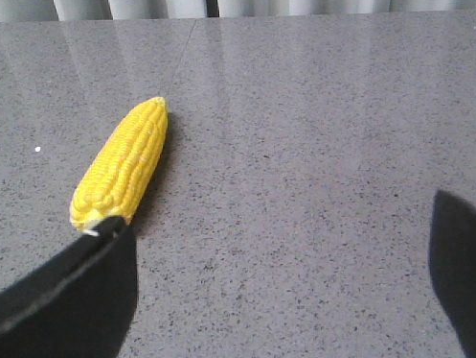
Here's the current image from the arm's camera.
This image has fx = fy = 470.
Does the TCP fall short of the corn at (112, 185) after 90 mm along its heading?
yes
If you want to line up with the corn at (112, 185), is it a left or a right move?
left
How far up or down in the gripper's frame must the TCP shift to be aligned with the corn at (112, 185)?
104 mm down
